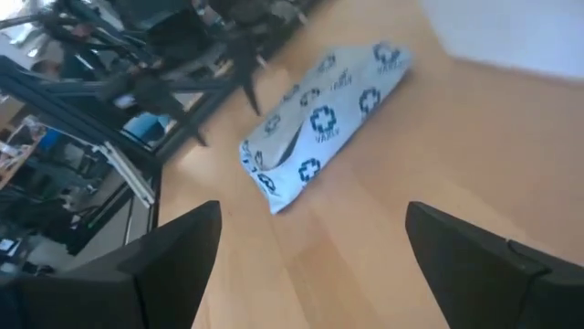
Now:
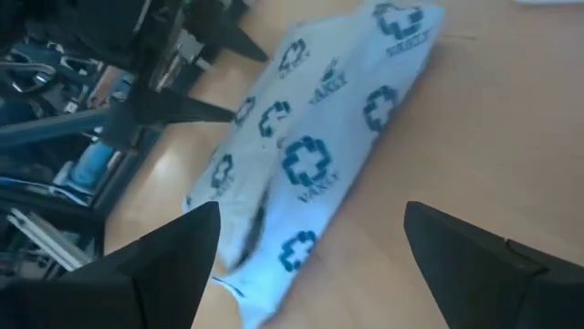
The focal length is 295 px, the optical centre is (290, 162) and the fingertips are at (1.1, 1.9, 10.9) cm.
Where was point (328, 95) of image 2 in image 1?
[341, 87]
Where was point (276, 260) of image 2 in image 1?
[297, 171]
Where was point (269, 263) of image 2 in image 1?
[293, 171]
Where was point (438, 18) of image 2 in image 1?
[409, 56]
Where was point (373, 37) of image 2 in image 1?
[370, 60]
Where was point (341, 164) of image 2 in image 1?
[341, 126]
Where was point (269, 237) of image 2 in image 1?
[295, 155]
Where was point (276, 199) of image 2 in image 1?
[302, 136]
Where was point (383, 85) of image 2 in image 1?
[373, 86]
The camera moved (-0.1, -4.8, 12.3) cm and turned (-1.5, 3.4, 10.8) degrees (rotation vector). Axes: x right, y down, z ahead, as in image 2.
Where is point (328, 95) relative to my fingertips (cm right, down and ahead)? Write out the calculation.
Match in image 1: (341, 87)
Lens distortion: small
Corrected for the turn = (341, 87) rotated by (1.5, -3.4, -10.8) degrees = (308, 73)
Disparity in y = 73 − 95 = -22 px
Pixels from centre = 73 − 162 = -89 px
Depth = (focal length × move down − pixels from centre × move ahead) / disparity = (295 × (-4.8) − (-89) × 12.3) / (-22) = (-1416 − (-1094.7)) / (-22) = -321.3 / (-22) = 14.6 cm
Right of the camera = (x − centre x) × depth / focal length = (328 − 290) × 14.6 / 295 = 1.9 cm
Down from the camera = (y − centre y) × depth / focal length = (95 − 162) × 14.6 / 295 = -3.3 cm
Offset = (right, down, depth) − fingertips = (1.9, -3.3, 14.6) − (1.1, 1.9, 10.9) = (0.8, -5.2, 3.7) cm
Is that point where the fingertips would close? no
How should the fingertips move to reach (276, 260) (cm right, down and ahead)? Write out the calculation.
Match in image 1: (297, 171)
Lens distortion: small
Corrected for the turn = (297, 171) rotated by (1.5, -3.4, -10.8) degrees = (280, 163)
Disparity in y = 163 − 260 = -97 px
Pixels from centre = 163 − 162 = 1 px
Depth = (focal length × move down − pixels from centre × move ahead) / disparity = (295 × (-4.8) − 1 × 12.3) / (-97) = (-1416 − 12.3) / (-97) = -1428.3 / (-97) = 14.7 cm
Right of the camera = (x − centre x) × depth / focal length = (276 − 290) × 14.7 / 295 = -0.7 cm
Down from the camera = (y − centre y) × depth / focal length = (260 − 162) × 14.7 / 295 = 4.9 cm
Offset = (right, down, depth) − fingertips = (-0.7, 4.9, 14.7) − (1.1, 1.9, 10.9) = (-1.8, 3.0, 3.8) cm
Is that point where the fingertips would close? no
